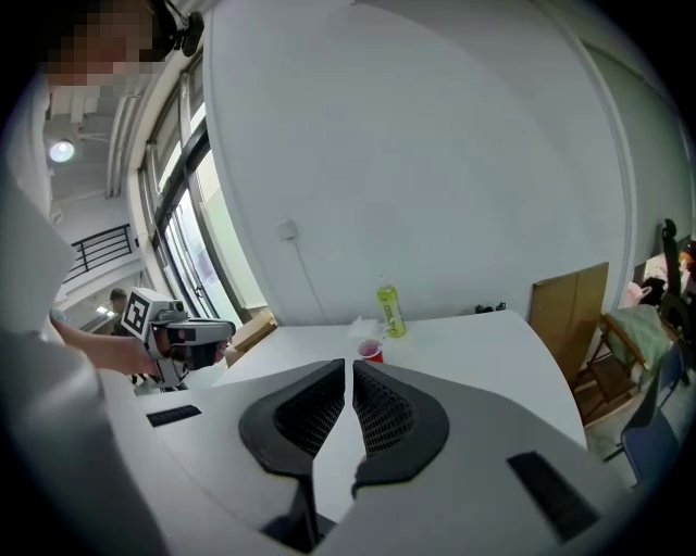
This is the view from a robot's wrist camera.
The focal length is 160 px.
1. How far away does pixel (x=425, y=396) sit from the point where this was shot, in millimeters? Digits only.
55
2. Can you tell me whether pixel (x=319, y=416) or pixel (x=474, y=317) is closer to the camera?
pixel (x=319, y=416)
3. camera distance: pixel (x=206, y=240) less than the cup @ (x=372, y=351)?
nope
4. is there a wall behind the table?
Yes, a plain white one.
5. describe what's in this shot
A wide fisheye view over a gripper's black jaws shows a white table with a yellow-green bottle and a red cup against a white wall, with a person holding another device on the left and chairs on the right.
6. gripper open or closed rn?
Nearly closed, with a small gap between the jaws.
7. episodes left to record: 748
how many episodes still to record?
748 episodes
